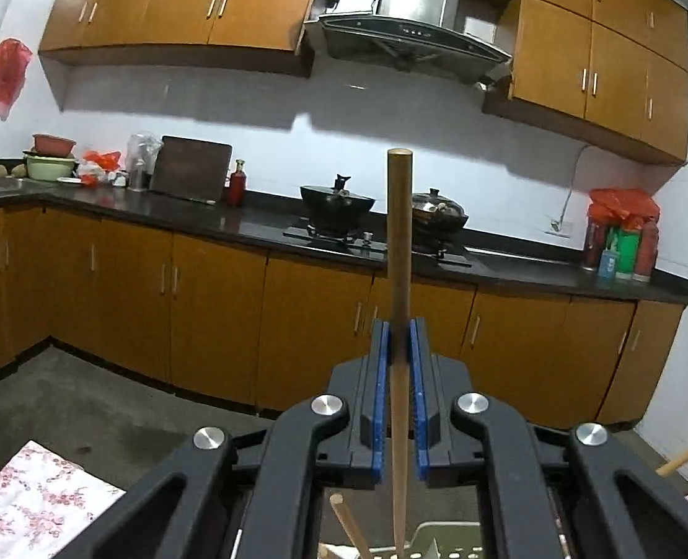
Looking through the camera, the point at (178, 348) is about 1.5 metres away.
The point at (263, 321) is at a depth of 1.4 metres.
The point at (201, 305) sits 1.4 metres from the camera.
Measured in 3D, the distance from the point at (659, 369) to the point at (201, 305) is 2.1 metres.
